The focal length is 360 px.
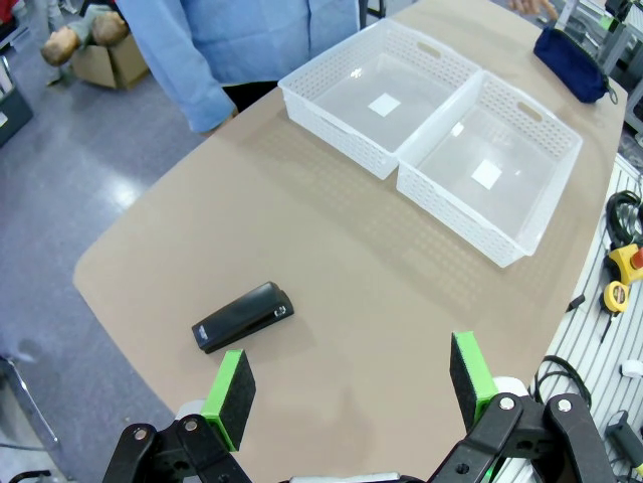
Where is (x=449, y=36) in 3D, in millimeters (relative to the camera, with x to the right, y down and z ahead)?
(289, -479, 702)

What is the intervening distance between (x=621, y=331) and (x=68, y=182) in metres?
2.356

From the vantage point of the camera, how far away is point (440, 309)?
1.468ft

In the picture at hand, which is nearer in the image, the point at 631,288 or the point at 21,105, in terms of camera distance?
the point at 631,288

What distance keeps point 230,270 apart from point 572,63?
846 mm

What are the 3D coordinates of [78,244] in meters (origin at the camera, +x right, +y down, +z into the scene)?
(-1.189, -0.019, 1.516)

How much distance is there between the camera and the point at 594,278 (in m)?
0.614

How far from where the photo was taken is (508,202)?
516 millimetres

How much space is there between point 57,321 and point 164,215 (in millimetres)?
1383

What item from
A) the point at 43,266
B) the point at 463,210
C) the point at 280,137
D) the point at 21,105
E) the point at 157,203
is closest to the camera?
the point at 463,210

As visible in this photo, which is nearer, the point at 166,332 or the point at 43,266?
the point at 166,332

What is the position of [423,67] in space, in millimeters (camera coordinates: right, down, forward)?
(193, -342, 622)

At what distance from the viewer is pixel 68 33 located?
155.0 cm

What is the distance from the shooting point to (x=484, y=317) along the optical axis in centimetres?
44.3

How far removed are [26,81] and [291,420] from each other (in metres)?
3.411

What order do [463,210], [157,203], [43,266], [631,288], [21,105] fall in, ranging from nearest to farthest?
1. [463,210]
2. [157,203]
3. [631,288]
4. [43,266]
5. [21,105]

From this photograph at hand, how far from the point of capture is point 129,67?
71.03 inches

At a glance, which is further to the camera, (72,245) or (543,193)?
(72,245)

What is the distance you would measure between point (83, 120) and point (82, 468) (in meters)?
1.942

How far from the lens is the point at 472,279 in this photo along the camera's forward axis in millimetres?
465

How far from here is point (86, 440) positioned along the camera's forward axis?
1.164 m

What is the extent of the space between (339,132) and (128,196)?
148.7 cm

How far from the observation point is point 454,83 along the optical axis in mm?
599
